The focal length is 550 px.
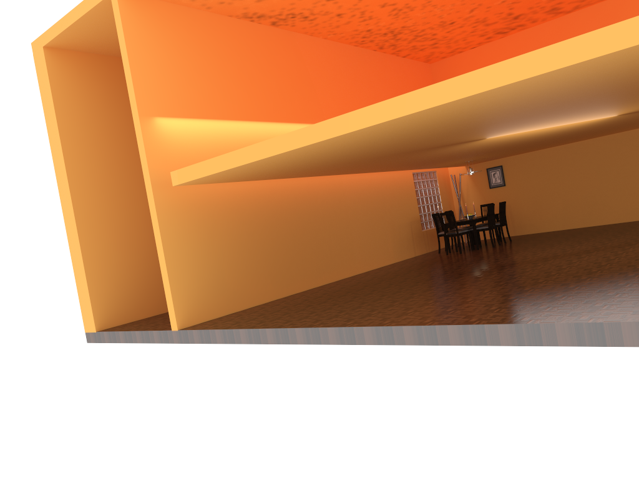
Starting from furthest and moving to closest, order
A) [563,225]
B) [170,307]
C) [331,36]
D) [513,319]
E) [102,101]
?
[563,225]
[331,36]
[102,101]
[170,307]
[513,319]

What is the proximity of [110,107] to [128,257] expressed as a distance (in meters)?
2.36

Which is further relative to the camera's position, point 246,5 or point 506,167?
point 506,167

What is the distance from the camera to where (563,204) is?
11.4 meters

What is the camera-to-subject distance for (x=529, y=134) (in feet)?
25.4

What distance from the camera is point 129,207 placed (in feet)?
28.7

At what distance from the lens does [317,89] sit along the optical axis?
9475 millimetres

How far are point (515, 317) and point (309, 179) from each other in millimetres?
5265

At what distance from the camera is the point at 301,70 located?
919cm

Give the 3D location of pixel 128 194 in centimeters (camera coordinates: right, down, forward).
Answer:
(-302, -73, 876)

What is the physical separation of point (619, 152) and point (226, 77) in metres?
7.60

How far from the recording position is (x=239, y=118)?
8010mm

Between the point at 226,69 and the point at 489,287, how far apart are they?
4.77 metres

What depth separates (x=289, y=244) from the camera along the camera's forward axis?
8.50 meters

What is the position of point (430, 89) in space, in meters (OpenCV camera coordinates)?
(0.86, -1.16, 4.27)

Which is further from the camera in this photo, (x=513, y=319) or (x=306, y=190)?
(x=306, y=190)

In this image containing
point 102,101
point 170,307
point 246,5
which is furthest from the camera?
point 102,101

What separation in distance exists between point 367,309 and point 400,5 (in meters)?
5.44

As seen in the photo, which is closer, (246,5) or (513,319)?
(513,319)

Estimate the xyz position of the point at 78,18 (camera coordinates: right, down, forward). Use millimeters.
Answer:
(-3167, -2912, 7285)

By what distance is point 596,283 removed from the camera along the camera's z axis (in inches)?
201

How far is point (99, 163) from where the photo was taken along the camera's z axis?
8447 millimetres

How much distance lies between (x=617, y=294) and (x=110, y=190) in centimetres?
704
